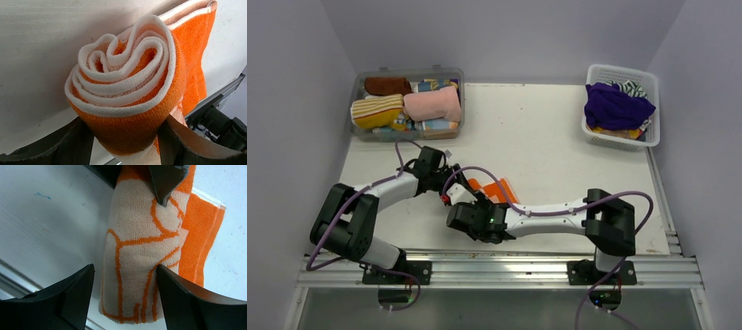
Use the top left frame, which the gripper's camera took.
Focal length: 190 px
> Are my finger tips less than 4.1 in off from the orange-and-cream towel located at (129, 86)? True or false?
true
